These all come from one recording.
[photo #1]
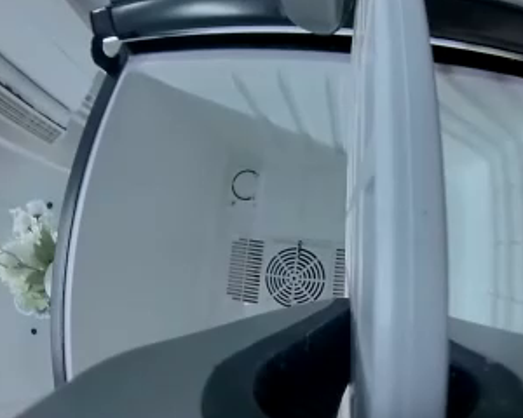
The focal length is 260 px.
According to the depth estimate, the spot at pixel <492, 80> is 13.1 centimeters from the camera.
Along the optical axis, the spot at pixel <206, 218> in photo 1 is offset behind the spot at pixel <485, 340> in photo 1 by 32.6 centimeters.
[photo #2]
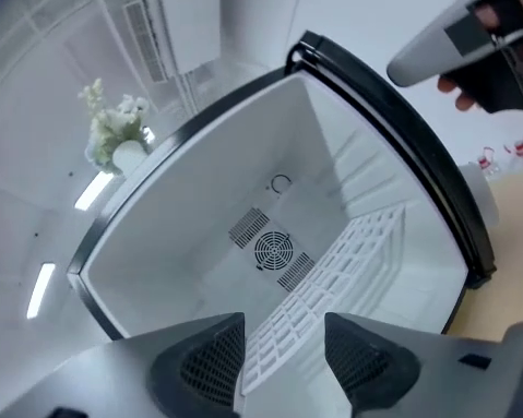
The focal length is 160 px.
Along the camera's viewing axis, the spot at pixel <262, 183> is 37.1 centimeters out.
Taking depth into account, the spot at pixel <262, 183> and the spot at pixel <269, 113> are 17.6 centimeters apart.
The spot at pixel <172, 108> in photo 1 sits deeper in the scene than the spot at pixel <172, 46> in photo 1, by 6.6 centimeters.
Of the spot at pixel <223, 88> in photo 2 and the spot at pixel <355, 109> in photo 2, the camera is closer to the spot at pixel <355, 109> in photo 2.
